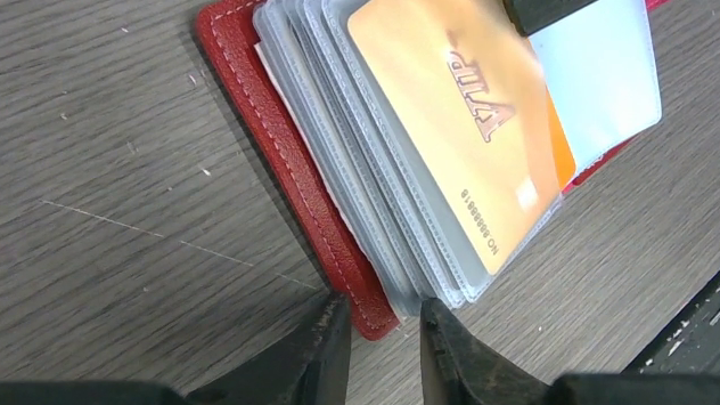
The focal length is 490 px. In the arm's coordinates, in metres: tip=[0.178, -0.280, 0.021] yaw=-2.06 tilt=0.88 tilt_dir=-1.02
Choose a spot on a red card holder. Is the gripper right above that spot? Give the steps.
Red card holder: at (225, 22)
Where the gripper would land: (376, 301)
Gap right in the picture ≈ -0.044 m
Gap up in the picture ≈ 0.074 m
Picture right, in the arm's axes = (cos(yaw), sin(yaw)) = (cos(-2.06), sin(-2.06)) = (-0.470, -0.883)
Picture up, in the arm's axes = (-sin(yaw), cos(yaw)) = (0.883, -0.470)
Move = gap right × picture right + gap up × picture up = -0.044 × (-0.470, -0.883) + 0.074 × (0.883, -0.470) = (0.086, 0.004) m
Goal = tip + move = (0.178, -0.280) + (0.086, 0.004) = (0.264, -0.276) m
Distance to move = √(0.086² + 0.004²) = 0.086 m
Lined up (within 0.02 m)? 0.086 ≥ 0.02, so no
